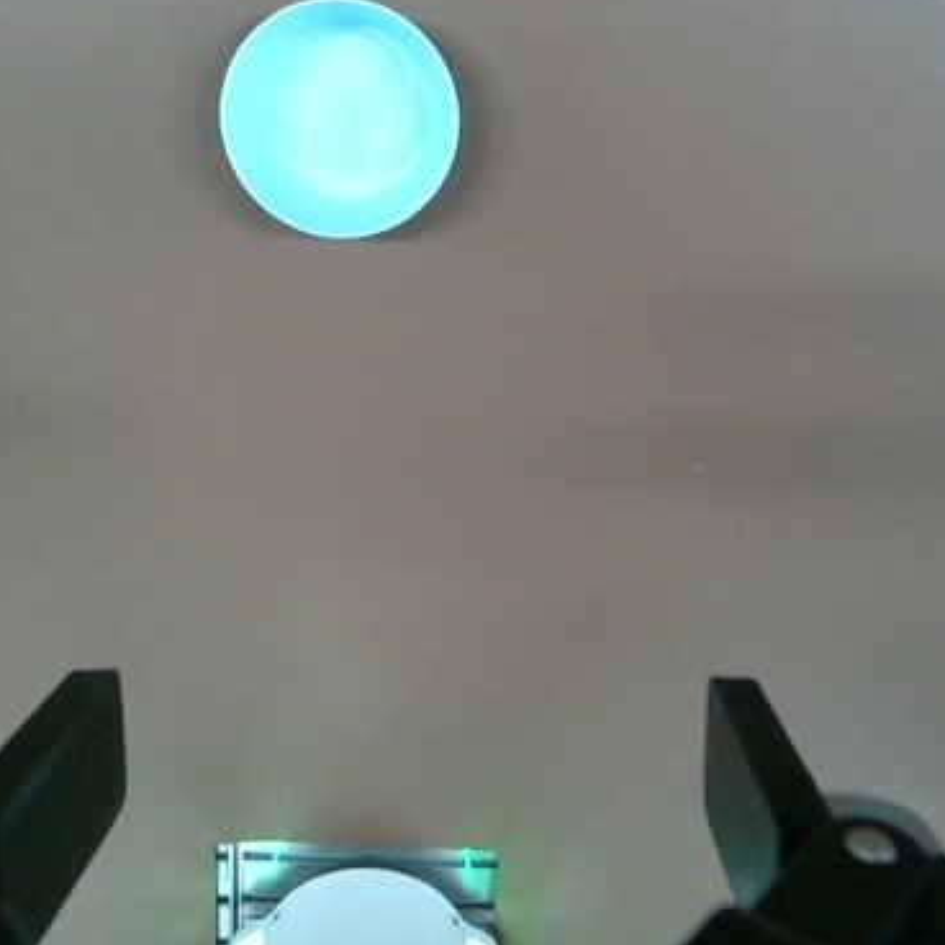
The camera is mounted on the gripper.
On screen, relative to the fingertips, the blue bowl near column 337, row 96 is higher.
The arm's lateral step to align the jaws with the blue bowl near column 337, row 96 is 67 mm to the left.
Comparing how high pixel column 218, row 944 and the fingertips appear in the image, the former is lower.
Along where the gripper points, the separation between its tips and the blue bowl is 391 mm.
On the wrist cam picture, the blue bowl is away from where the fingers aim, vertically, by 146 mm up.
